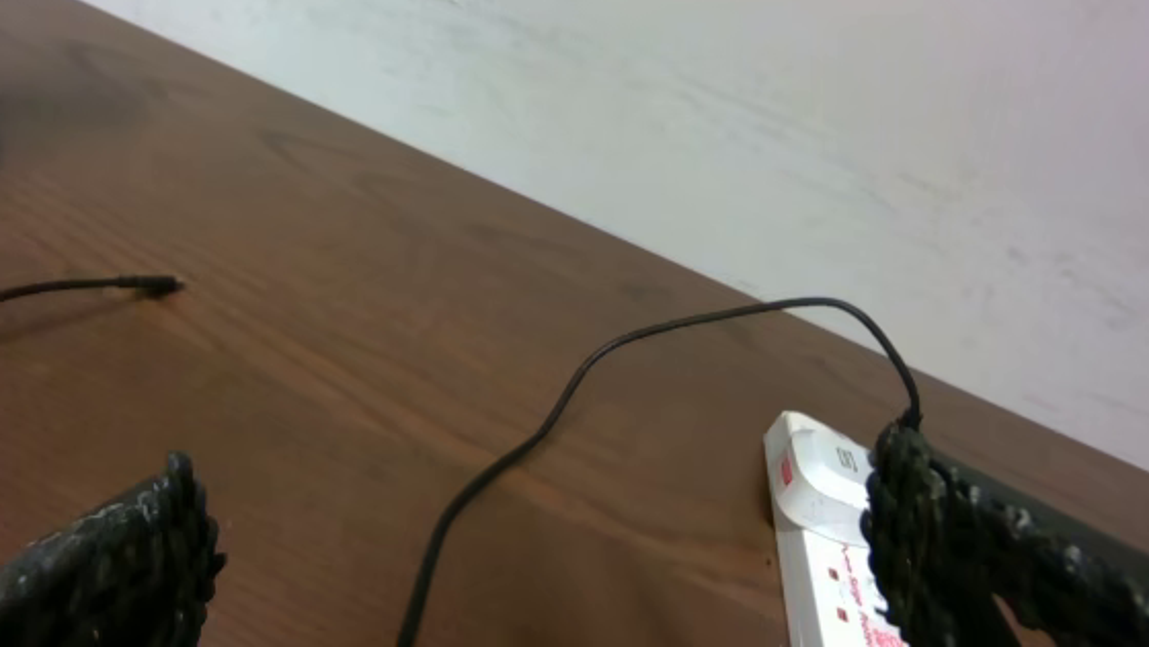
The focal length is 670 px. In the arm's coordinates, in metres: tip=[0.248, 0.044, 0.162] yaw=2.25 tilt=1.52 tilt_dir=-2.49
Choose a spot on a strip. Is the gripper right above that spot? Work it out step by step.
Strip: at (821, 504)
Where the gripper would land: below the picture
Offset right in the picture ≈ 0.195 m
Offset up in the picture ≈ 0.167 m
Picture right, in the arm's axes = (cos(yaw), sin(yaw)) = (cos(2.25), sin(2.25)) = (-0.628, 0.778)
Picture up, in the arm's axes = (-sin(yaw), cos(yaw)) = (-0.778, -0.628)
Move = offset right * picture right + offset up * picture up = 0.195 * (-0.628, 0.778) + 0.167 * (-0.778, -0.628) = (-0.252, 0.047) m
New position = tip + move = (0.248, 0.044) + (-0.252, 0.047) = (-0.004, 0.091) m
Distance to move = sqrt((-0.252)^2 + 0.047^2) = 0.256 m
Lined up (within 0.02 m)? 0.256 >= 0.02, so no
